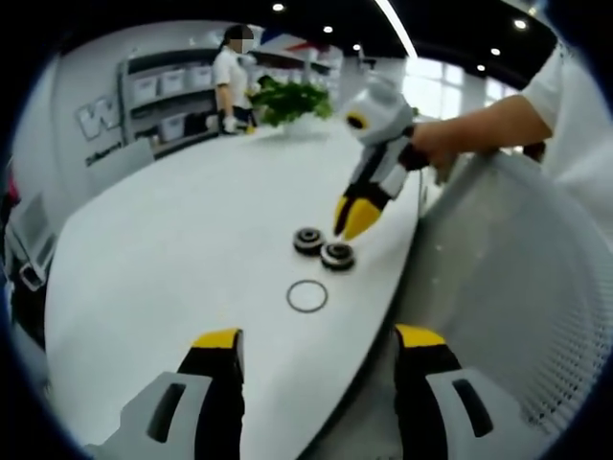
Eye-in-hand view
The real-world width of the small metal wheel at <309, 240> is close to 39 mm.
